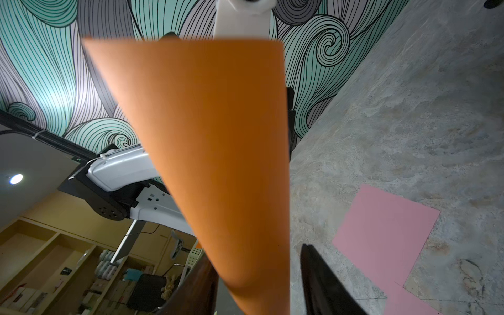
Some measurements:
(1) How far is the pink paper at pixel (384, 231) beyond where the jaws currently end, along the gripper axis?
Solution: 12.5cm
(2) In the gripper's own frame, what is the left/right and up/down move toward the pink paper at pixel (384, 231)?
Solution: 18.6cm right, 12.1cm down
